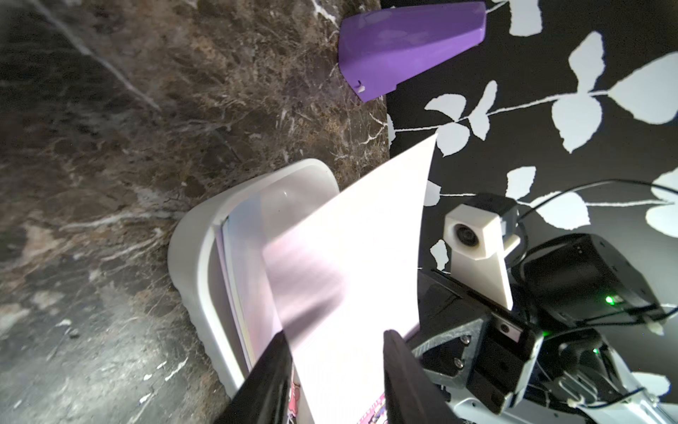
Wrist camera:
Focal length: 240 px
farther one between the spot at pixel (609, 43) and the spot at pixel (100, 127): The spot at pixel (609, 43)
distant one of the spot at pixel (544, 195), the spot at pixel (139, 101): The spot at pixel (544, 195)
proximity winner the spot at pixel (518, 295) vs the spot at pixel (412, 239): The spot at pixel (412, 239)
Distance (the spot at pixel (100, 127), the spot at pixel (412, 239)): 19.3 cm
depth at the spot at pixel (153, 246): 16.6 cm
